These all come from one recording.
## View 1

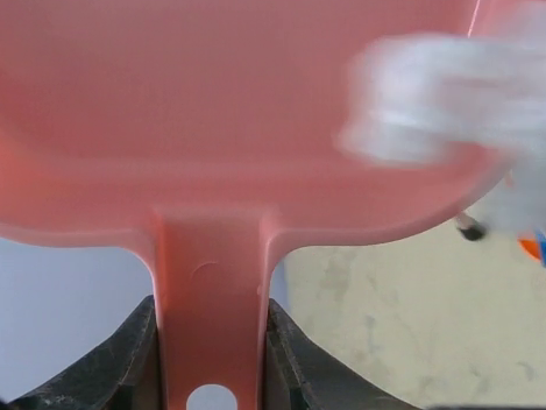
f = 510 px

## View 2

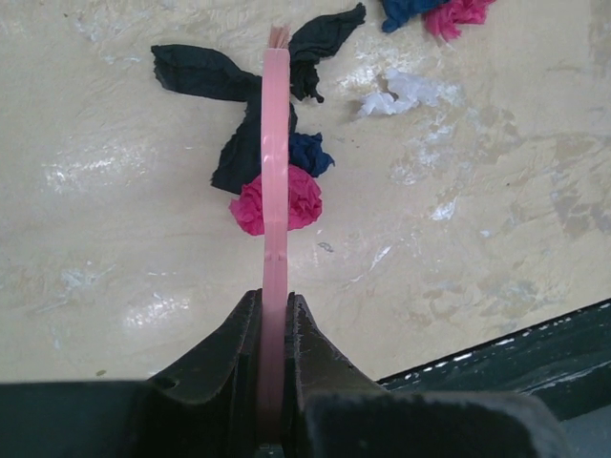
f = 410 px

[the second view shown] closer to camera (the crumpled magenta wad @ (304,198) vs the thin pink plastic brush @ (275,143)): thin pink plastic brush
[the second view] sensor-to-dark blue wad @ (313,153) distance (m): 0.32
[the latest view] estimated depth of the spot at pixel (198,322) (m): 0.35
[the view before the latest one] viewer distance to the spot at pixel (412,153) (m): 0.13
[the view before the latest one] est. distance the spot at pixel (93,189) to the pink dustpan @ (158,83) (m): 0.03
